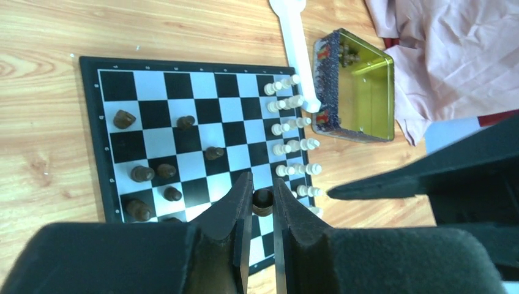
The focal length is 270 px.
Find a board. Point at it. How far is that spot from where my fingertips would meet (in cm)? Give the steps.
Where the fingertips would meet: pixel (262, 182), depth ≈ 14.9 cm
Board: pixel (161, 90), depth ≈ 29.6 cm
Forward = object depth - fingertip depth = 29.6 - 14.9 = 14.7 cm
Right of the fingertips ≈ -11.5 cm
Down from the fingertips ≈ -8.5 cm
Distance = √(forward² + right² + down²) = √(14.7² + (-11.5)² + (-8.5)²) = 20.5 cm
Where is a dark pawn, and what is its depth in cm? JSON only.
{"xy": [123, 119], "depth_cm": 25.0}
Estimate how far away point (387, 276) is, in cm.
3.0
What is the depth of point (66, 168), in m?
0.254
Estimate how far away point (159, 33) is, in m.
0.314
